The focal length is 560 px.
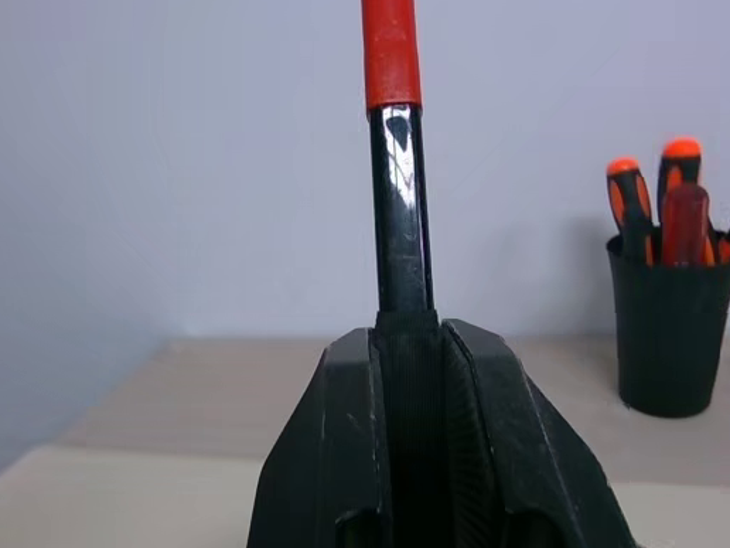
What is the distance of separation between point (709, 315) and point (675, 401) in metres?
0.068

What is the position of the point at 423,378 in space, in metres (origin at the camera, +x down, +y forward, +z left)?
(0.017, 0.089, -0.009)

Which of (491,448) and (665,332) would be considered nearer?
(491,448)

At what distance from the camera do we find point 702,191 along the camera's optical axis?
34.9 cm

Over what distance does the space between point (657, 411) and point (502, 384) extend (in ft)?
1.283

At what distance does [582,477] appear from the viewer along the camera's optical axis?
0.062 m

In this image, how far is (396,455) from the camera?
86mm

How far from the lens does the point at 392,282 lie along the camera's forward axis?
96mm

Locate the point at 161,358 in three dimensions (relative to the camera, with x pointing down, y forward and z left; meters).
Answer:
(0.092, 0.597, 0.219)

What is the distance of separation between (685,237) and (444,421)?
0.339m

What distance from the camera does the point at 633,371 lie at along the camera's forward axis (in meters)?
0.405

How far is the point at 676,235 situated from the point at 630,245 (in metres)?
0.030

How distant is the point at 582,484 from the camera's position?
62mm

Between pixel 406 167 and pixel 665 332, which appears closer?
pixel 406 167

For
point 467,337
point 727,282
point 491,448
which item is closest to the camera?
point 491,448

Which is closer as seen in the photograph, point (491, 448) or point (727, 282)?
point (491, 448)

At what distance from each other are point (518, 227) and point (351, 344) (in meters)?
0.427

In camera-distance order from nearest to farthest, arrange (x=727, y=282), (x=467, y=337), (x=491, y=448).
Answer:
(x=491, y=448), (x=467, y=337), (x=727, y=282)

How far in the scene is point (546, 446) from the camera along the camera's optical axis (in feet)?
0.207

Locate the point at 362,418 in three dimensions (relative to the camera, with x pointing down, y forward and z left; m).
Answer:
(0.018, 0.068, 0.000)

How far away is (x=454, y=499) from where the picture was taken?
7.4cm

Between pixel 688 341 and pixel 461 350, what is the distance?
14.20 inches

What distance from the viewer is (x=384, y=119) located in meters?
0.104
